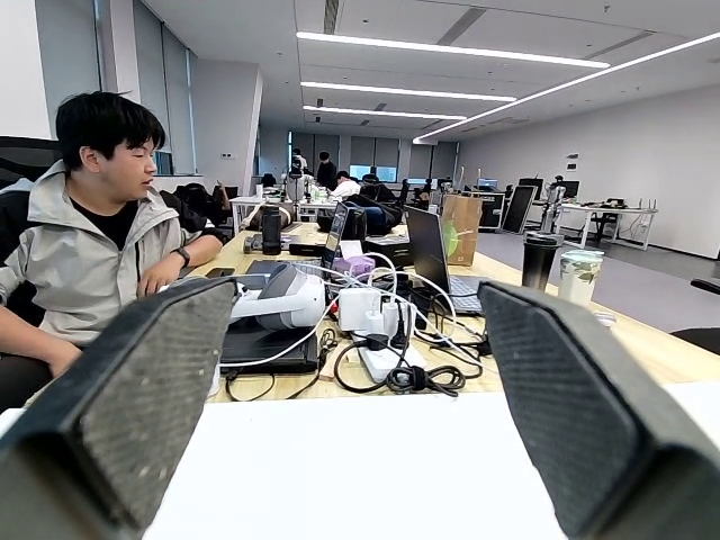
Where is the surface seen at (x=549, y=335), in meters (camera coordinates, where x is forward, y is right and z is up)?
(0.066, 0.037, -0.011)

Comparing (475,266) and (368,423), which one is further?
(475,266)

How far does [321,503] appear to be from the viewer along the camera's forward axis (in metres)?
0.33

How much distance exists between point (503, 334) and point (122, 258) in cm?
102.6

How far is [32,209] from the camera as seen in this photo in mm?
778

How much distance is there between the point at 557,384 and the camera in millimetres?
63

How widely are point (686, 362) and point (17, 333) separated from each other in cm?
135.4

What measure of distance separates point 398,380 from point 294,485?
223mm

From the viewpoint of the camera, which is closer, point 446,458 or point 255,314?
point 446,458

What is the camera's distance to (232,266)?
1.21 metres

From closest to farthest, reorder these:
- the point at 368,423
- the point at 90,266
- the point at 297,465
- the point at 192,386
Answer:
the point at 192,386
the point at 297,465
the point at 368,423
the point at 90,266

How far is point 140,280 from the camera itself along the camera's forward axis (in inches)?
36.54

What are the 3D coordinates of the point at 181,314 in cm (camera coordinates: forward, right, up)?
(7.1, -3.7, -0.7)

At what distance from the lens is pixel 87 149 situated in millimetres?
780

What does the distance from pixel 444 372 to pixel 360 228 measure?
0.76 m

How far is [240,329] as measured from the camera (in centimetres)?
64.8

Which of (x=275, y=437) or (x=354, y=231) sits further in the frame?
(x=354, y=231)

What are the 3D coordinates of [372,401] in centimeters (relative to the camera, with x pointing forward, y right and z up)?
(48.2, 2.2, -17.3)

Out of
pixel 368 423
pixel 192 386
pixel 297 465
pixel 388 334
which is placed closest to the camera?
pixel 192 386

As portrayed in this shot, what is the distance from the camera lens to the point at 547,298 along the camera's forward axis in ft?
0.24

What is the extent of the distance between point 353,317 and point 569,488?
1.926 ft

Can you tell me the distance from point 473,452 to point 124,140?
0.95m

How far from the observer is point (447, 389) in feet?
1.67
